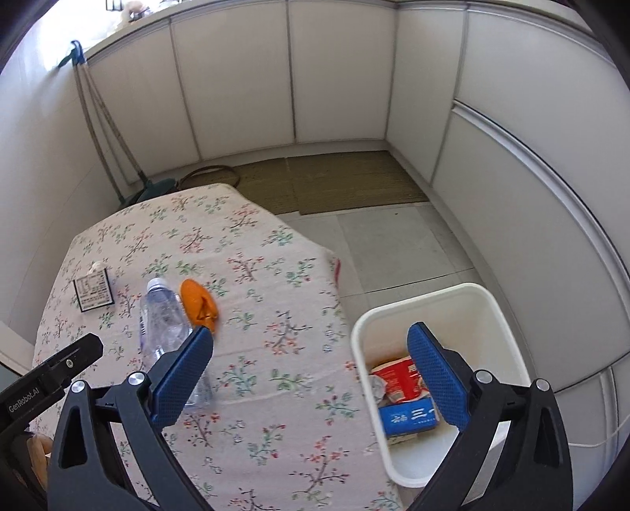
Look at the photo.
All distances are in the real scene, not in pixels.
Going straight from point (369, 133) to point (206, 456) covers 44.4 inches.
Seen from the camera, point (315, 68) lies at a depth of 26.5 inches.
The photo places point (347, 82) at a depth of 28.8 inches.
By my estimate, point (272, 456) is 7.1 inches from the camera.
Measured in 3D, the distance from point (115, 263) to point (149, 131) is 27.5 inches.
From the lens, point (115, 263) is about 12.8 inches away.
